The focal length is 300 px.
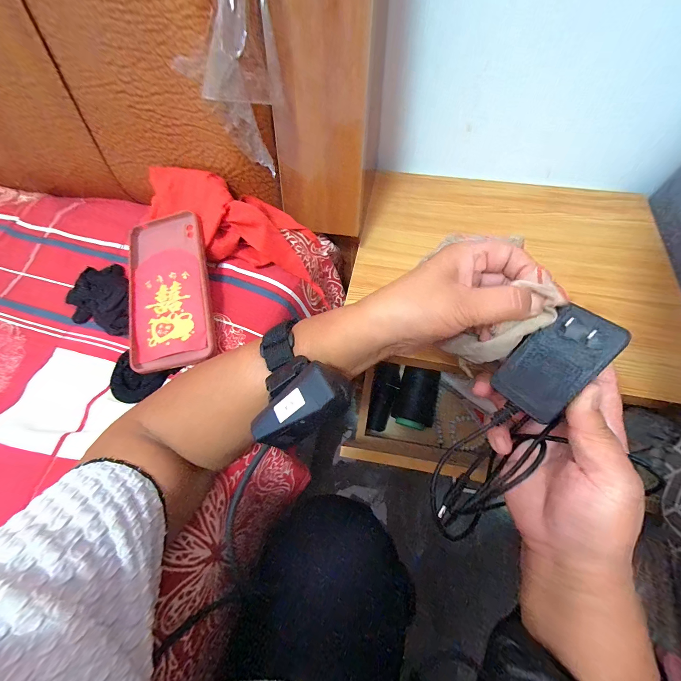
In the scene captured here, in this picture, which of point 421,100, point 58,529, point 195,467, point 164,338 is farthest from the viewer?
point 421,100

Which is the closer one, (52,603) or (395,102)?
(52,603)

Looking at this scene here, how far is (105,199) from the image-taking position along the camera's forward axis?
16.45 inches

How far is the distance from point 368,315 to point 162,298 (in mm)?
225

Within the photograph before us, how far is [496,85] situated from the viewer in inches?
15.84

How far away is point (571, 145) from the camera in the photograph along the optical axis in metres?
0.428

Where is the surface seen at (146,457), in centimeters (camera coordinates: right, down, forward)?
(-13.9, 8.4, 21.5)

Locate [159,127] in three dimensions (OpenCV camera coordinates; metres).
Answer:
(-0.186, -0.218, 0.308)

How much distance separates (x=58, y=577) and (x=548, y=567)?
27.7cm

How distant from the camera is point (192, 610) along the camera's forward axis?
0.811 ft

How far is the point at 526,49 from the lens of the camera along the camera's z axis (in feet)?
1.225

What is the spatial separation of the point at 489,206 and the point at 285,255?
327 mm

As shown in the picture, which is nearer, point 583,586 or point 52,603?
point 52,603

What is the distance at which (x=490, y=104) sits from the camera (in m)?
0.418

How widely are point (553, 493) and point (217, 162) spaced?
41.4 centimetres

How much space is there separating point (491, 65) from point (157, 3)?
15.05 inches

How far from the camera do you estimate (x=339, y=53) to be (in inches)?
10.61

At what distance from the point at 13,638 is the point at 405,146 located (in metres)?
0.598

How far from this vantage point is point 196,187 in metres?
0.316

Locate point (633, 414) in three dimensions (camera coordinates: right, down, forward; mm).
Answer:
(363, 92, 372)

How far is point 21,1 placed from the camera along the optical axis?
25.7 centimetres

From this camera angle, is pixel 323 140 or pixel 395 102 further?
pixel 395 102

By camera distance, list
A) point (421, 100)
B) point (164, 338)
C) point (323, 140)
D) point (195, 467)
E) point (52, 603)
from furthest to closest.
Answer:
1. point (421, 100)
2. point (323, 140)
3. point (164, 338)
4. point (195, 467)
5. point (52, 603)
